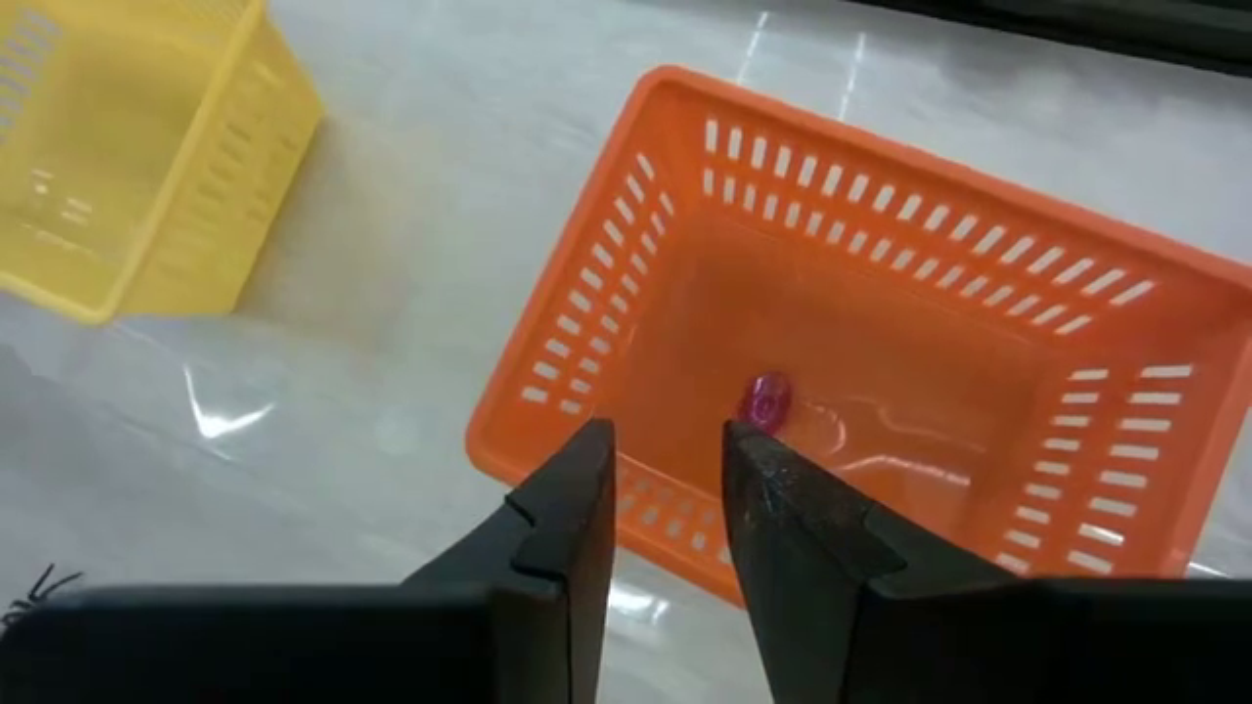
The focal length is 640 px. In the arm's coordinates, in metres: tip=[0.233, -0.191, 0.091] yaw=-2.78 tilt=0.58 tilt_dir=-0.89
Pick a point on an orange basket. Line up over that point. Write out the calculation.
Orange basket: at (1002, 335)
Spot straight below the gripper: (713, 465)
Gap right in the picture ≈ 0.089 m
Gap up in the picture ≈ 0.039 m
Picture right, in the arm's axes = (cos(yaw), sin(yaw)) = (cos(-2.78), sin(-2.78)) = (-0.935, -0.354)
Picture up, in the arm's axes = (-sin(yaw), cos(yaw)) = (0.354, -0.935)
Move = gap right * picture right + gap up * picture up = 0.089 * (-0.935, -0.354) + 0.039 * (0.354, -0.935) = (-0.069, -0.068) m
Goal = tip + move = (0.233, -0.191) + (-0.069, -0.068) = (0.164, -0.259) m
Distance to move = sqrt((-0.069)^2 + (-0.068)^2) = 0.097 m
Lined up already (within 0.02 m)? 0.097 >= 0.02, so no
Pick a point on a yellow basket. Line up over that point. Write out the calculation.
Yellow basket: at (163, 106)
Spot straight below the gripper: (713, 465)
Gap right in the picture ≈ -0.213 m
Gap up in the picture ≈ 0.138 m
Picture right, in the arm's axes = (cos(yaw), sin(yaw)) = (cos(-2.78), sin(-2.78)) = (-0.935, -0.354)
Picture up, in the arm's axes = (-sin(yaw), cos(yaw)) = (0.354, -0.935)
Move = gap right * picture right + gap up * picture up = -0.213 * (-0.935, -0.354) + 0.138 * (0.354, -0.935) = (0.248, -0.054) m
Goal = tip + move = (0.233, -0.191) + (0.248, -0.054) = (0.481, -0.245) m
Distance to move = sqrt(0.248^2 + (-0.054)^2) = 0.254 m
Lined up already (within 0.02 m)? 0.254 >= 0.02, so no
